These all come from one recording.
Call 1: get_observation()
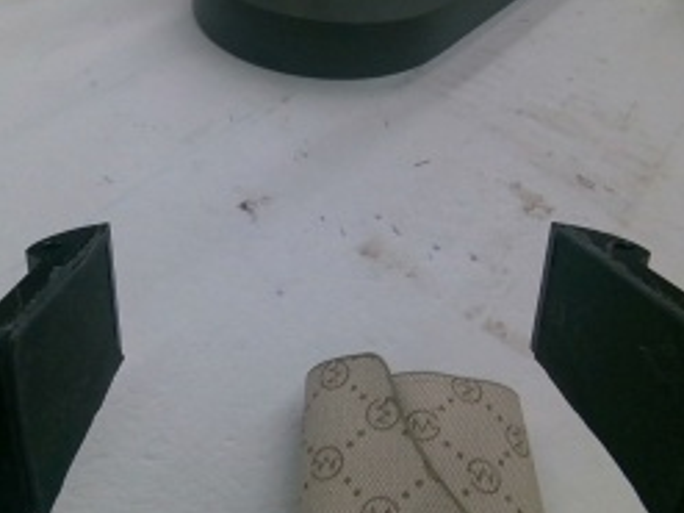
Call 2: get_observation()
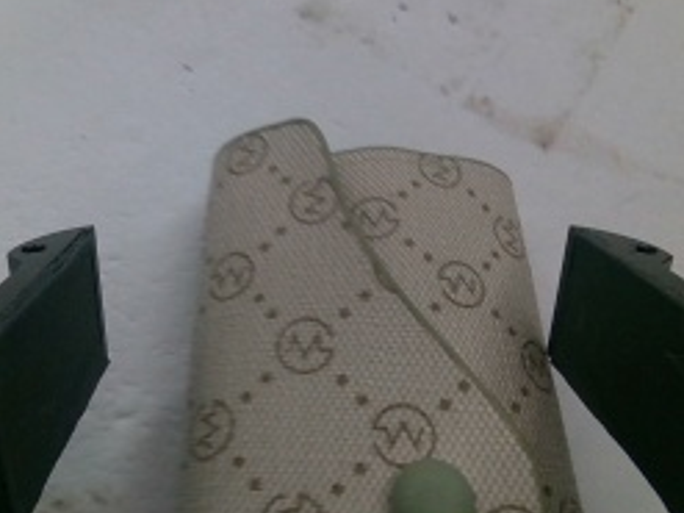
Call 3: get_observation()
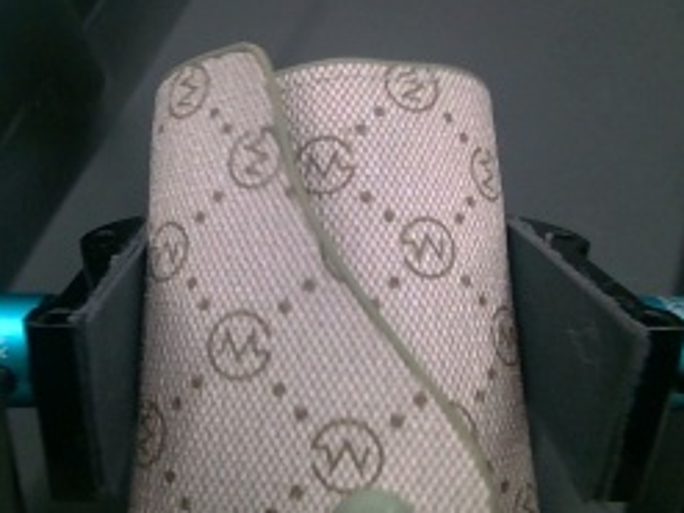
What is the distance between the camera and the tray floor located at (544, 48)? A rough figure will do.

about 14 centimetres

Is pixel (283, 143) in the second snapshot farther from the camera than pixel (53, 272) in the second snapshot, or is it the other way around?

pixel (283, 143) in the second snapshot

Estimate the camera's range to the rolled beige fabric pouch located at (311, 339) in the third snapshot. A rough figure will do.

about 7 centimetres

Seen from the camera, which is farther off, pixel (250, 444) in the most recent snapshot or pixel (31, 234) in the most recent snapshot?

pixel (31, 234) in the most recent snapshot

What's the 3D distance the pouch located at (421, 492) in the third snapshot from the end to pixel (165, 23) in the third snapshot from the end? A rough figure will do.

about 28 centimetres

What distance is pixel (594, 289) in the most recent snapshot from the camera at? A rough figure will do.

about 8 centimetres

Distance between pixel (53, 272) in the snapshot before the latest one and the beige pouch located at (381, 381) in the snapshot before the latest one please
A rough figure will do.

about 5 centimetres

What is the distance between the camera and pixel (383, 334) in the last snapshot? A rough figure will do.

about 7 centimetres

